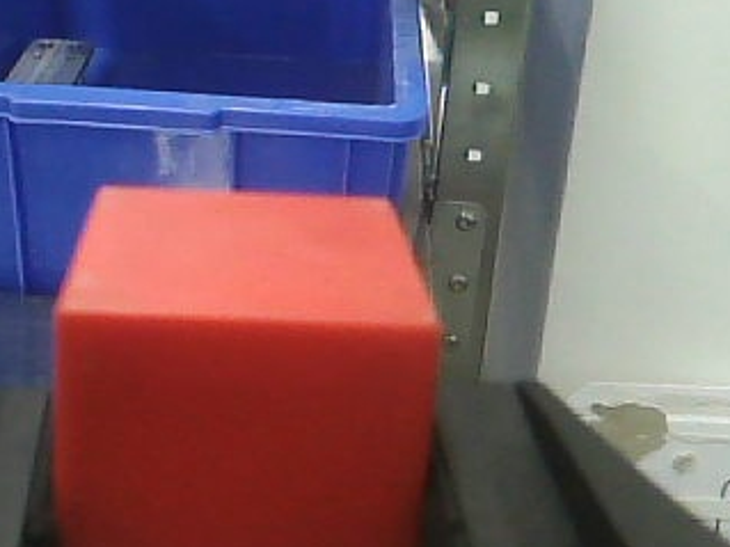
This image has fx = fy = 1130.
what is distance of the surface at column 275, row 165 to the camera That's 0.639 m.
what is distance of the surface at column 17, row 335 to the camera That's 0.635 m.
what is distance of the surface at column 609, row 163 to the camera That's 0.865 m.
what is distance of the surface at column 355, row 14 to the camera That's 1.028 m.
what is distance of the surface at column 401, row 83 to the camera That's 0.646 m.
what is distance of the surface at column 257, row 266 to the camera That's 0.099 m.
